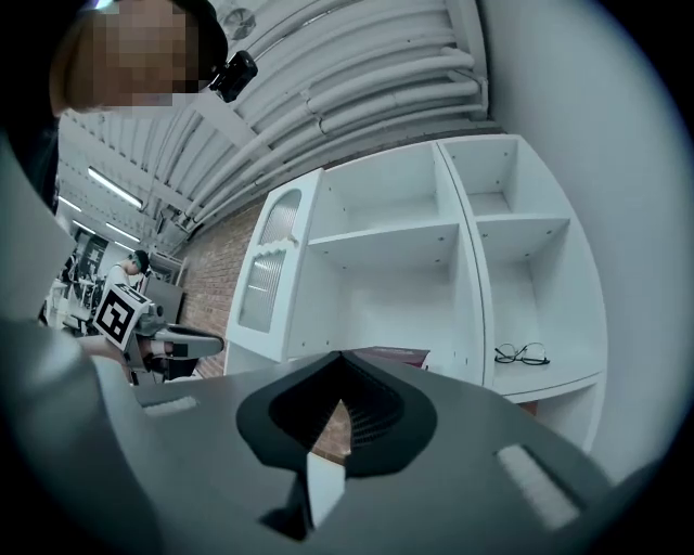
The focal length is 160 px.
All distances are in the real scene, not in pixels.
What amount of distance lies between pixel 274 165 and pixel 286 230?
42.70 inches

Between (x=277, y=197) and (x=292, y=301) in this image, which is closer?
(x=292, y=301)

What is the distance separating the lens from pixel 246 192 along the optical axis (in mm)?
1438

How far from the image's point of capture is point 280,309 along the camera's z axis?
0.390 m

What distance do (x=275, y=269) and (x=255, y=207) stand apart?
4.422 ft

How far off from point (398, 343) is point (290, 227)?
50.3 centimetres

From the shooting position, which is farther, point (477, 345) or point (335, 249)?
point (335, 249)

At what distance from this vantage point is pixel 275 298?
41.1 cm

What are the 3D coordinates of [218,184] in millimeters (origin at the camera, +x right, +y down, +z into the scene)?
(-1308, -916, 1303)

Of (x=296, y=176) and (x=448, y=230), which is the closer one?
(x=448, y=230)

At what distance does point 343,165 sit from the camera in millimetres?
521

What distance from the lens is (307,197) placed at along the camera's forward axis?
50.6cm

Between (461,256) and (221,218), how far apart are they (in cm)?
264.4

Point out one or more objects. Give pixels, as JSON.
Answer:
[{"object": "book", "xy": [393, 355]}]

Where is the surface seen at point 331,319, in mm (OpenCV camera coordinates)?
(-52, 153, 546)

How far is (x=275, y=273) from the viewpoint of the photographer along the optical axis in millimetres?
457

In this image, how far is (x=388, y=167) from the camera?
0.500 meters

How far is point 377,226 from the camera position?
0.645 m
